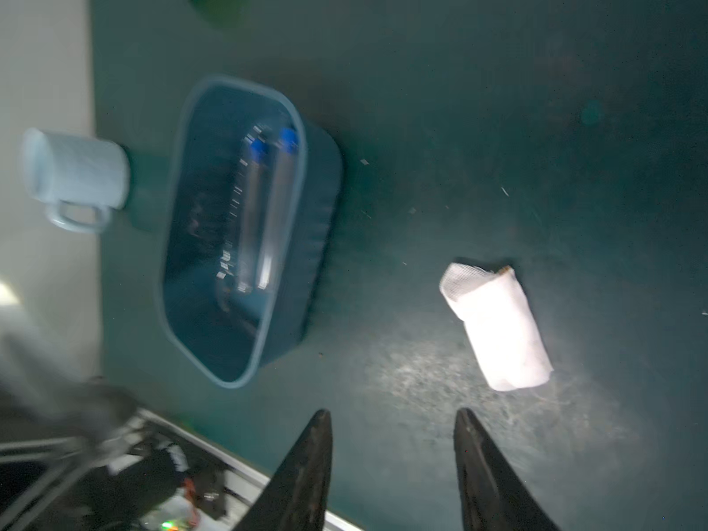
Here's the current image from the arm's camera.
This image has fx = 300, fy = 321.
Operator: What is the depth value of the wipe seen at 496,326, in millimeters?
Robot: I'd estimate 205 mm.
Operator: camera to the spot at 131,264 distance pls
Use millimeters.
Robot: 543 mm from the camera.
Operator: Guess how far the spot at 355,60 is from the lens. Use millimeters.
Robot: 278 mm from the camera.
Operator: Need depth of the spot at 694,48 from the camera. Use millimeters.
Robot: Close to 149 mm.
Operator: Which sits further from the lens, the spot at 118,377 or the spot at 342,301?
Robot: The more distant is the spot at 118,377.
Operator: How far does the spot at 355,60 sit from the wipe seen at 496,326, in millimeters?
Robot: They're about 253 mm apart.
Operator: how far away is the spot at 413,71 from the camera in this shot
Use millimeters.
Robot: Looks like 246 mm.
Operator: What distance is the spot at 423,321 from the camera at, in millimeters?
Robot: The camera is 250 mm from the spot at 423,321.
